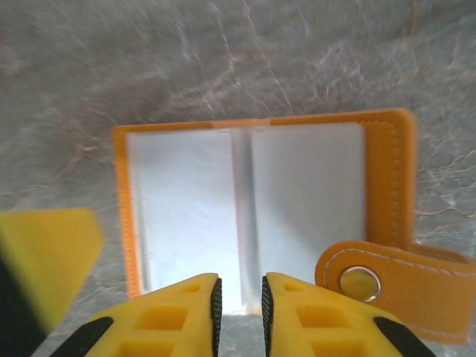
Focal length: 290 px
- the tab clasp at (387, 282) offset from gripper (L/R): right by 0.042 m
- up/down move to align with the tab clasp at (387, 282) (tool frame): up by 0.009 m
